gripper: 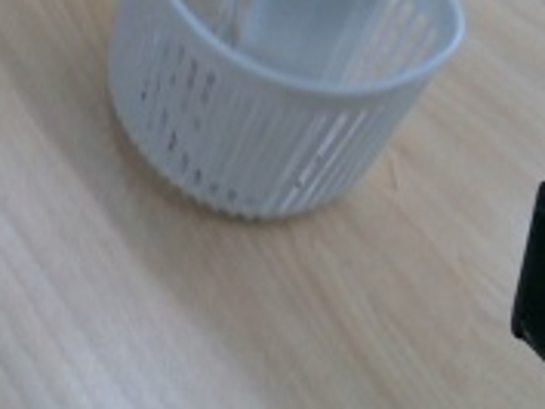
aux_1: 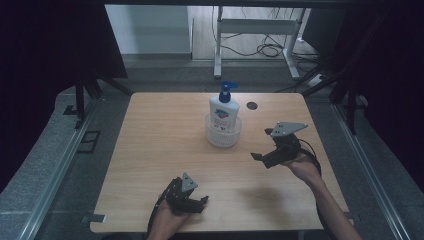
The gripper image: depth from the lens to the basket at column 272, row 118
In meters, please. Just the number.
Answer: 0.217
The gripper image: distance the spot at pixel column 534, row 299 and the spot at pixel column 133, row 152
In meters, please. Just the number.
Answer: 0.216
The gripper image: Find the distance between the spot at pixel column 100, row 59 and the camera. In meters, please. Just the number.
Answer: 0.309
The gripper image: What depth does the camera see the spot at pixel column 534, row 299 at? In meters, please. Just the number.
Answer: 0.092
